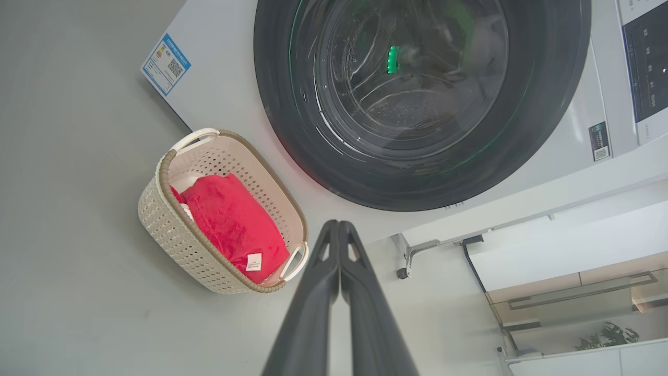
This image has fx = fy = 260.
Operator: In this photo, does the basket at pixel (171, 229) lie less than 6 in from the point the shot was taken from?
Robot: No
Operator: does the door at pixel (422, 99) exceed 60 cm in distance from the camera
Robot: No
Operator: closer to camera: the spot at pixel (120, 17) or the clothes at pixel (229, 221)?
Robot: It looks like the clothes at pixel (229, 221) is nearer.
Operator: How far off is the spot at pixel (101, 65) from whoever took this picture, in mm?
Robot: The spot at pixel (101, 65) sits about 421 mm away.
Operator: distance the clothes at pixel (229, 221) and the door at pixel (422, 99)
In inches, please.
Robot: It's about 15.4 in.
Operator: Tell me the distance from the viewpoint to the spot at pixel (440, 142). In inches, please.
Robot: Around 17.9 in.
